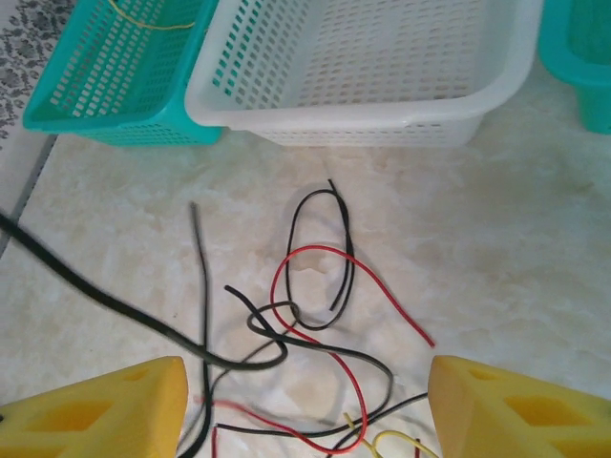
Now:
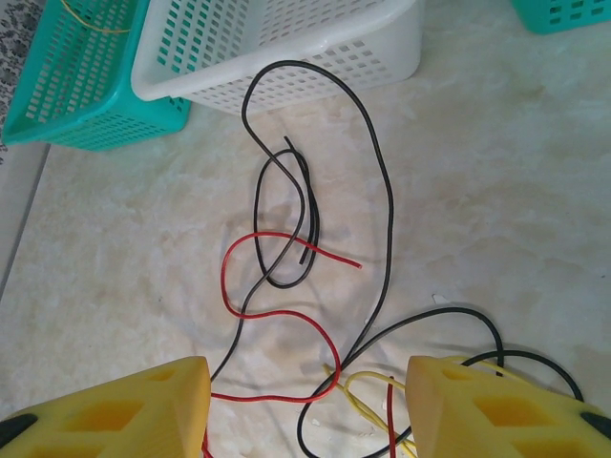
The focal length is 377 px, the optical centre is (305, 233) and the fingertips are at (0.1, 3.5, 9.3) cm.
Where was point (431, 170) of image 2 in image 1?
[474, 241]
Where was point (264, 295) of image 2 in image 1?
[290, 333]
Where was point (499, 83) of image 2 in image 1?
[550, 170]
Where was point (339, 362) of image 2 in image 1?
[366, 416]
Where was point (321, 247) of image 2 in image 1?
[354, 295]
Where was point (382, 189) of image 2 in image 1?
[423, 250]
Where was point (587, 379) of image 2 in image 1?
out of view
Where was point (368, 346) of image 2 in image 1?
[398, 408]
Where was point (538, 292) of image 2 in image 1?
[569, 381]
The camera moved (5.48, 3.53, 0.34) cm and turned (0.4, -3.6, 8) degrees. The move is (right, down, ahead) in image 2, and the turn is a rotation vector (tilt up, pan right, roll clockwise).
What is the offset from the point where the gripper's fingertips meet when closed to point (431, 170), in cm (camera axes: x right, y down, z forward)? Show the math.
Same point in image 1: (474, 241)
Lens distortion: small
Without the rotation = (474, 241) rotated by (-0.4, 3.6, -8) degrees = (503, 218)
Disparity in x = 503 − 431 = 72 px
Pixels from centre = 503 − 305 = 198 px
Depth = (focal length × move right − pixels from centre × move ahead) / disparity = (377 × 5.48 − 198 × 0.34) / 72 = (2065.96 − 67.32) / 72 = 1998.64 / 72 = 27.8 cm
Right of the camera = (x − centre x) × depth / focal length = (431 − 305) × 27.8 / 377 = 9.3 cm
Down from the camera = (y − centre y) × depth / focal length = (170 − 233) × 27.8 / 377 = -4.6 cm
Offset = (right, down, depth) − fingertips = (9.3, -4.6, 27.8) − (0.1, 3.5, 9.3) = (9.2, -8.1, 18.5) cm
Is that point where the fingertips would close? no
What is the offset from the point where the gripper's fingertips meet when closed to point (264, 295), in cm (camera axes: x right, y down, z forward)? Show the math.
Same point in image 1: (290, 333)
Lens distortion: small
Without the rotation = (290, 333) rotated by (-0.4, 3.6, -8) degrees = (328, 335)
Disparity in x = 328 − 264 = 64 px
Pixels from centre = 328 − 305 = 23 px
Depth = (focal length × move right − pixels from centre × move ahead) / disparity = (377 × 5.48 − 23 × 0.34) / 64 = (2065.96 − 7.82) / 64 = 2058.14 / 64 = 32.2 cm
Right of the camera = (x − centre x) × depth / focal length = (264 − 305) × 32.2 / 377 = -3.5 cm
Down from the camera = (y − centre y) × depth / focal length = (295 − 233) × 32.2 / 377 = 5.3 cm
Offset = (right, down, depth) − fingertips = (-3.5, 5.3, 32.2) − (0.1, 3.5, 9.3) = (-3.6, 1.8, 22.9) cm
Is that point where the fingertips would close? no
